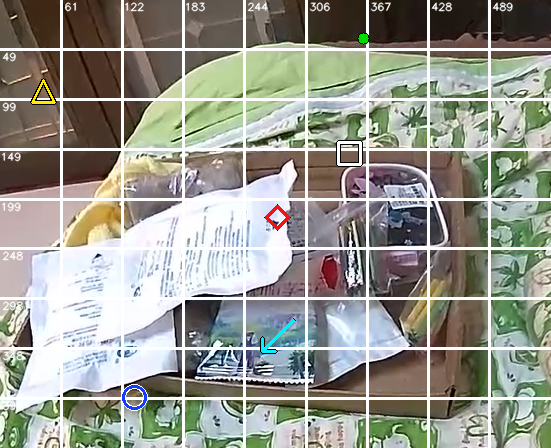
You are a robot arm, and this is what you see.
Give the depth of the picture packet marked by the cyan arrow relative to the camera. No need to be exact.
Approximately 281 millimeters.
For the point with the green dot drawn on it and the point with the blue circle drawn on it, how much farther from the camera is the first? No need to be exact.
Approximately 793 millimeters.
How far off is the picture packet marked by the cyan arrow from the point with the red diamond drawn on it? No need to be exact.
Approximately 83 millimeters.
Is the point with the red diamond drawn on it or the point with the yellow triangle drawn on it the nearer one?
The point with the red diamond drawn on it.
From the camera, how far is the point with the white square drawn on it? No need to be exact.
Approximately 402 millimeters.
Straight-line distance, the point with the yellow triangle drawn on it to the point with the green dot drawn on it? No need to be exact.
Approximately 991 millimeters.
